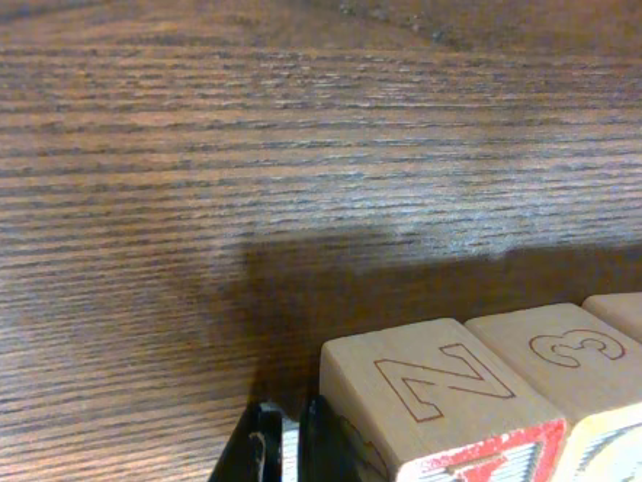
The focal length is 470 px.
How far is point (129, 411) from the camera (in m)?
0.088
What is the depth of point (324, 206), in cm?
8.0
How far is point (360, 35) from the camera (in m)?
0.070
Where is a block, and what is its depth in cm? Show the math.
Pixel: (455, 429)
Endpoints: (342, 421), (563, 419)
Span in the image = sqrt((563 - 342)**2 + (421 - 419)**2) = 221 px
True span ~ 3.5 cm
Depth = focal length * true span / span in the image = 470 * 3.5 / 221 = 7.4 cm
